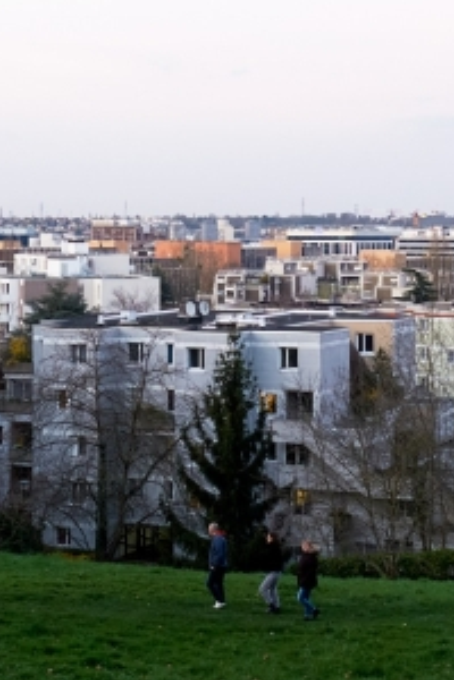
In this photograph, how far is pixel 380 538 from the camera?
129 feet

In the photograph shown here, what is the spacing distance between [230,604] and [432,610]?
3.20m

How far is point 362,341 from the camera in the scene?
61.2 m

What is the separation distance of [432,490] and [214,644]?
22.3 meters

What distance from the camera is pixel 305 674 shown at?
15.4 m

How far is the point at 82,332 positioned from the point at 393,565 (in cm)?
2221

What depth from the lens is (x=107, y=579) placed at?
2344 centimetres

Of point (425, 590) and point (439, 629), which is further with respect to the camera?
point (425, 590)

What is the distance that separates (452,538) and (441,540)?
18.8ft

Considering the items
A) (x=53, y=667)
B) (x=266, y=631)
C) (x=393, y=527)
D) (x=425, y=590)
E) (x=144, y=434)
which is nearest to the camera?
(x=53, y=667)

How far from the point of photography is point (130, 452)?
41.4 m

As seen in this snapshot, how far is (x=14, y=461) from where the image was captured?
5217cm

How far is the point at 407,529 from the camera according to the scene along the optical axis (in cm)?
4154

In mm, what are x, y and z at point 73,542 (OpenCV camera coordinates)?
(-5887, 7777, 50341)

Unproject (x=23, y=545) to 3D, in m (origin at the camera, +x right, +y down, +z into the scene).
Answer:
(-6.06, 6.10, 39.11)

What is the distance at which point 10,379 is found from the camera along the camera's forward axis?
2148 inches

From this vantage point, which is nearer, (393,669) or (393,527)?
(393,669)

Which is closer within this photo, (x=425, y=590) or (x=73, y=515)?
(x=425, y=590)

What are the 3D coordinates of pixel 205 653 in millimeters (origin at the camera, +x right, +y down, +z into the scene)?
(-263, 3897, 16369)

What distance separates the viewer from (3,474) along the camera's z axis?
52267 mm

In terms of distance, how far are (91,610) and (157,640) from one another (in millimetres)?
2496

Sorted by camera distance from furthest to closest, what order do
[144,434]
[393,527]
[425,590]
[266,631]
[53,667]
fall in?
[144,434] > [393,527] > [425,590] > [266,631] > [53,667]

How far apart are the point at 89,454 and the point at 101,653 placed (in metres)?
32.0
